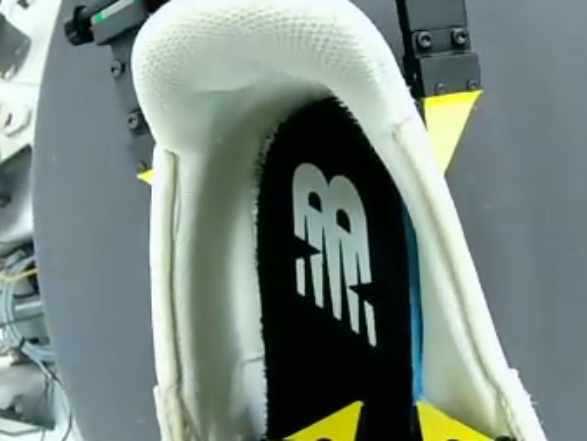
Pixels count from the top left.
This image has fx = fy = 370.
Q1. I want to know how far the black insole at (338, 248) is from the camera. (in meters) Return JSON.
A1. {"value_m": 0.115}

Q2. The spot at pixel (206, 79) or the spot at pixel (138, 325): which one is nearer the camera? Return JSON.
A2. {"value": "spot at pixel (206, 79)"}

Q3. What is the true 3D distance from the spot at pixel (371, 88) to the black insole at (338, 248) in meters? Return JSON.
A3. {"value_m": 0.060}

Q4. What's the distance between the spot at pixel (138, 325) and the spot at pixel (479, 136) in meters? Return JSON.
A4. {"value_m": 0.191}

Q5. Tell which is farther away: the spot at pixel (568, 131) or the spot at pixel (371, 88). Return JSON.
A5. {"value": "spot at pixel (568, 131)"}

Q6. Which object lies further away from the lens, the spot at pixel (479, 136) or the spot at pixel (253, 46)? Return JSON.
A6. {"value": "spot at pixel (479, 136)"}

